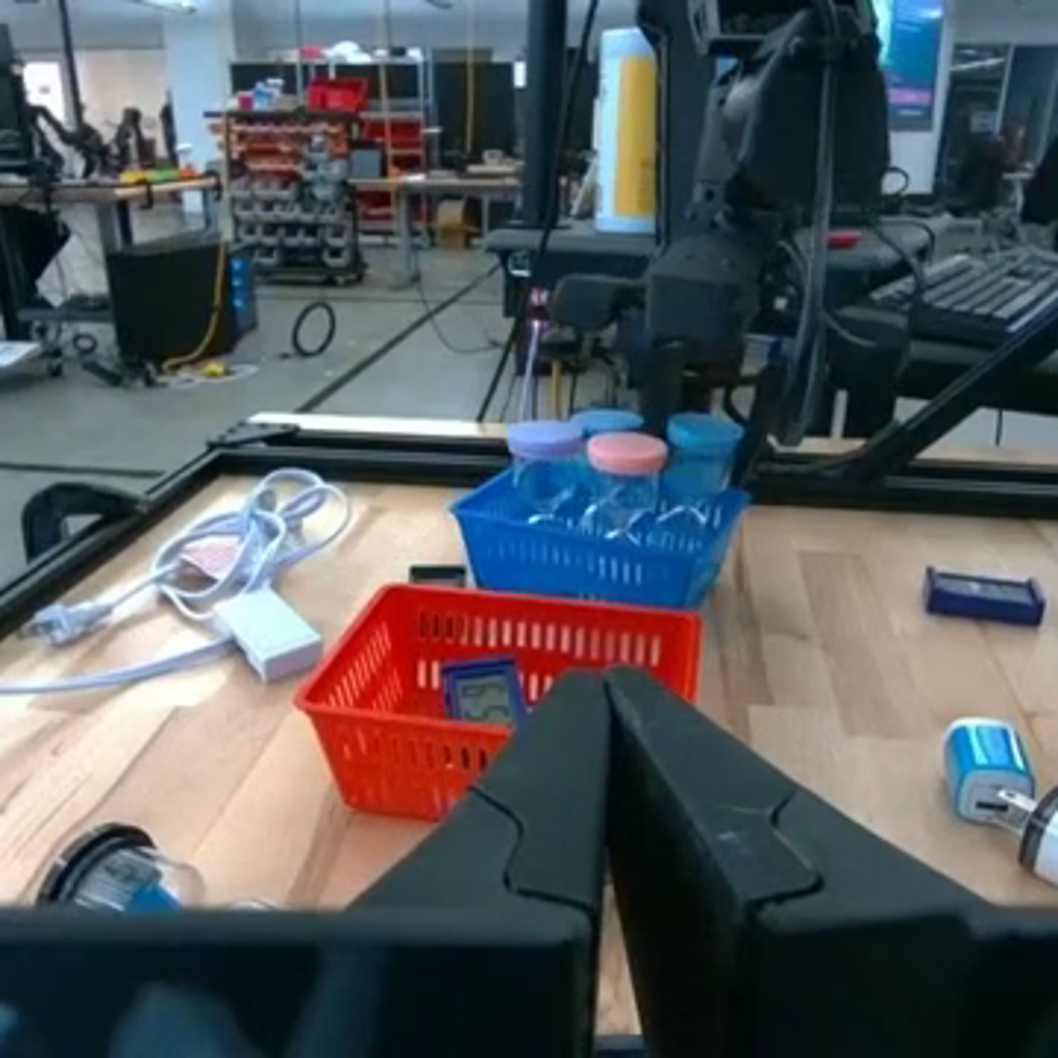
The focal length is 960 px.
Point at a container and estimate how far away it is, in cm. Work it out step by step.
Position in the image: (545, 442)
Edges: (542, 420), (549, 520)
Apparent size = sqrt((549 - 542)^2 + (520 - 420)^2) = 100 px
Real size: about 5.8 cm
Distance from the camera = focal length * real size / apparent size = 960 * 5.8 / 100 = 55.7 cm
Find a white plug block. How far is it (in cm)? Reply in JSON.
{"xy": [283, 648], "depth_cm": 49.1}
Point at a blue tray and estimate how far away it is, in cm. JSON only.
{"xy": [545, 559], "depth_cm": 54.3}
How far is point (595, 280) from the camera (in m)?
0.525
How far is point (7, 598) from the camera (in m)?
0.544
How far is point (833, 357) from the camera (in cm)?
47.9
